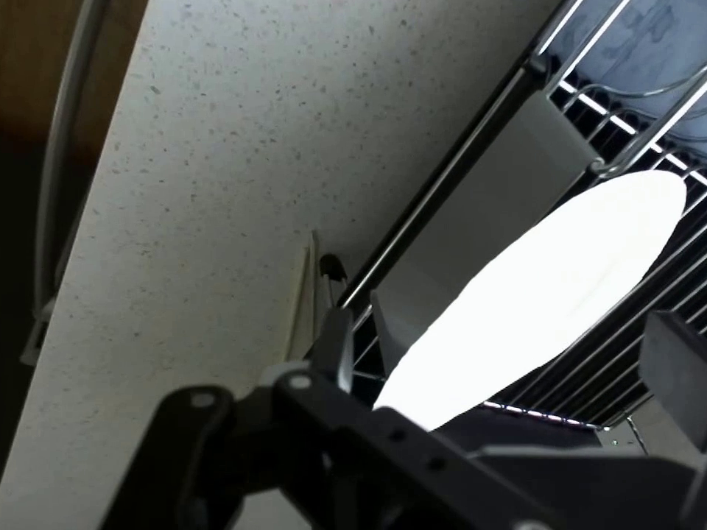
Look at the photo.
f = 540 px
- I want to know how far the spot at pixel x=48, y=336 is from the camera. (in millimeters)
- 448 millimeters
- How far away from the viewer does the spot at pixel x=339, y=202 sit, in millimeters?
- 395 millimeters
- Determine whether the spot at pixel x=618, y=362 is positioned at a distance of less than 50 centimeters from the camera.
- yes
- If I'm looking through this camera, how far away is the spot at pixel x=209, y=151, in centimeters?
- 35.6 centimeters
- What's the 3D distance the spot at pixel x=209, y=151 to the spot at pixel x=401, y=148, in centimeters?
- 12.6 centimeters
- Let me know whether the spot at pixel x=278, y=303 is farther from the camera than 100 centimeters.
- no
